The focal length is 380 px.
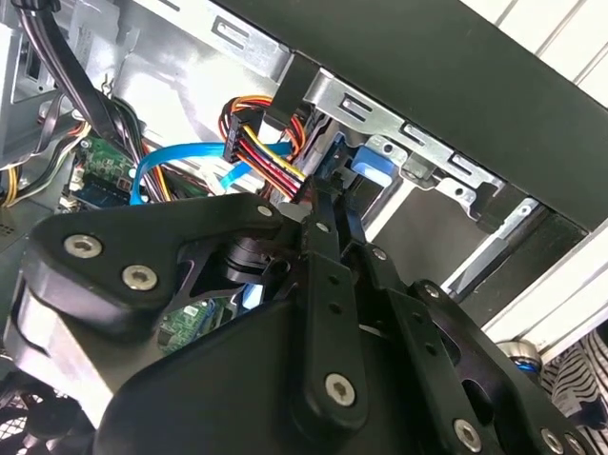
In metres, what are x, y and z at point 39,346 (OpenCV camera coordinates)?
(-0.053, 0.024, 0.074)

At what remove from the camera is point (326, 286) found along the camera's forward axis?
87 millimetres

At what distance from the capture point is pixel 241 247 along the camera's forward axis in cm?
10.4

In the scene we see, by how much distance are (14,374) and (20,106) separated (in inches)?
10.34

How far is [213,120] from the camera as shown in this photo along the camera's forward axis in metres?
0.303

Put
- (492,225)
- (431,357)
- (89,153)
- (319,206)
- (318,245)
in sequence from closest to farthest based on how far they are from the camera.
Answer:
(431,357), (318,245), (319,206), (492,225), (89,153)

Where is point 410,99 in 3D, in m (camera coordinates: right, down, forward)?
(0.035, -0.042, 0.123)

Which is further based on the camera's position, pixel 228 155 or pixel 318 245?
pixel 228 155

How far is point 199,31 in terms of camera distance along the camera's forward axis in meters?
0.119

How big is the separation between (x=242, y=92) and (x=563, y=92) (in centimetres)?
22.4

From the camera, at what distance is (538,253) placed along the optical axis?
0.150 meters

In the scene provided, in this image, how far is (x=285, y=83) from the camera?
127mm

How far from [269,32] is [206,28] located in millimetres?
21

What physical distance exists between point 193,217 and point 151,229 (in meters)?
0.013

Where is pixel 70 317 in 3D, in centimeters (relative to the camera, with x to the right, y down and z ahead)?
(-4.1, 1.6, 6.6)

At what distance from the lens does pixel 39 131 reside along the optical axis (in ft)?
0.765

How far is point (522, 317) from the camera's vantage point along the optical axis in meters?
0.398

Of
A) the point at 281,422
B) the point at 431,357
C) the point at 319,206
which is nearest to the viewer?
the point at 281,422

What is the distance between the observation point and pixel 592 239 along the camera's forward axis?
13.67 inches

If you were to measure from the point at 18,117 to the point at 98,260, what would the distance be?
19.8 centimetres

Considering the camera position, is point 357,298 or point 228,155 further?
point 228,155
